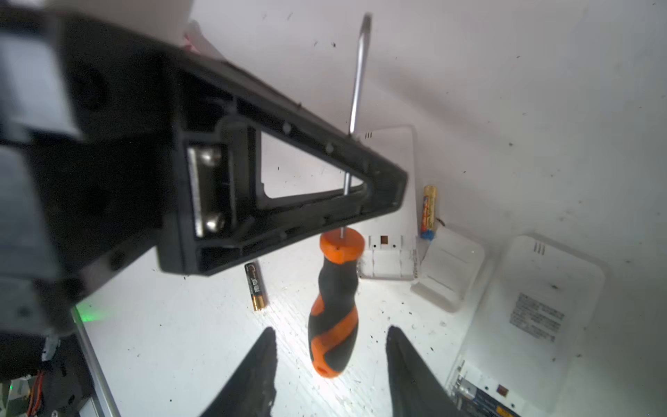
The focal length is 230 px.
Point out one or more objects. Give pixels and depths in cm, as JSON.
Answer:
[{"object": "screwdriver", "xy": [335, 310], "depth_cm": 10.8}]

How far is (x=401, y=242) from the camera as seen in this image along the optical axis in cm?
19.0

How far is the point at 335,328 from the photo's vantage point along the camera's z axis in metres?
0.109

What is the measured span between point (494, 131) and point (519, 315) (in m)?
0.137

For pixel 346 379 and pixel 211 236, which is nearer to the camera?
pixel 211 236

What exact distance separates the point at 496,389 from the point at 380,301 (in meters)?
0.090

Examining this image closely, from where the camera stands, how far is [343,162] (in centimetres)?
8.1

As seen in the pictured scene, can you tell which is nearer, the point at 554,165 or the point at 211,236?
the point at 211,236

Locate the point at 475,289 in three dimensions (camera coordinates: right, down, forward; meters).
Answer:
(0.111, 0.061, 0.182)

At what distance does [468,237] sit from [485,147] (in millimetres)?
74

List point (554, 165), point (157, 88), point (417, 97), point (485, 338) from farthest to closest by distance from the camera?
point (417, 97) → point (554, 165) → point (485, 338) → point (157, 88)

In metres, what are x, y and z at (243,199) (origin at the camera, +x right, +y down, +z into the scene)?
(-0.033, -0.002, 0.088)

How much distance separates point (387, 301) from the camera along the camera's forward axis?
0.198 m

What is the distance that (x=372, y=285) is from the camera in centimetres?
20.5

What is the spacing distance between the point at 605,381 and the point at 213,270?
0.245m

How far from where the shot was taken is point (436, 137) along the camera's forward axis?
8.44 inches

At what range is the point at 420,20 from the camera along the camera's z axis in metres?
0.245

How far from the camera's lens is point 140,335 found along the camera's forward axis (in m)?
0.266
